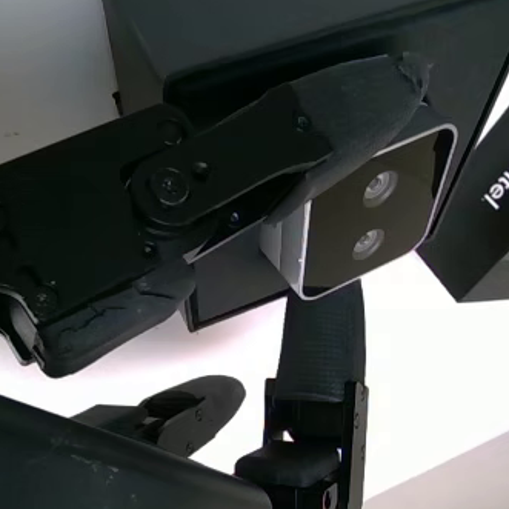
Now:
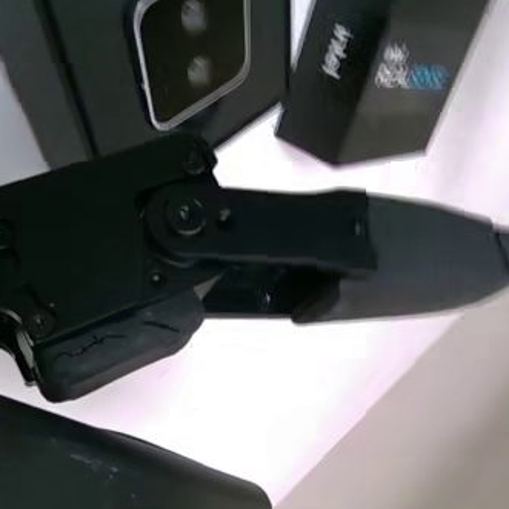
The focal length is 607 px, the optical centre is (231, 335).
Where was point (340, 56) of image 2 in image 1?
[507, 186]
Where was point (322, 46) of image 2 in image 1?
[492, 176]
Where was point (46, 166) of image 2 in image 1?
hidden
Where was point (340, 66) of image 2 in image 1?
[503, 197]
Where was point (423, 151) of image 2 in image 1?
out of view
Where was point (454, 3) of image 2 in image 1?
out of view
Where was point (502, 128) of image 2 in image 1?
out of view
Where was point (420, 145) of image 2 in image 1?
out of view
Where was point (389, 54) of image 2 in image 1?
out of view
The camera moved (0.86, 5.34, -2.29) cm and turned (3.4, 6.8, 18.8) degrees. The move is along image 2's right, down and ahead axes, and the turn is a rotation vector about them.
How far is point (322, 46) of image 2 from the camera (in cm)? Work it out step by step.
Match in image 1: (492, 176)
Lens distortion: small
Corrected for the turn = (492, 176) rotated by (-3.4, -6.8, -18.8) degrees = (353, 159)
Shift in y = 159 - 46 = 113 px
Pixels from centre = 159 - 335 = -176 px
Depth = (focal length · move down - pixels from centre · move ahead) / shift = (607 · 5.34 - (-176) · (-2.29)) / 113 = (3241.38 - 403.04) / 113 = 2838.34 / 113 = 25.1 cm
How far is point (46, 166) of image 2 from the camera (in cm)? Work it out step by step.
Match in image 1: hidden, so can't triangulate
Depth by eye ≈ 21.4 cm
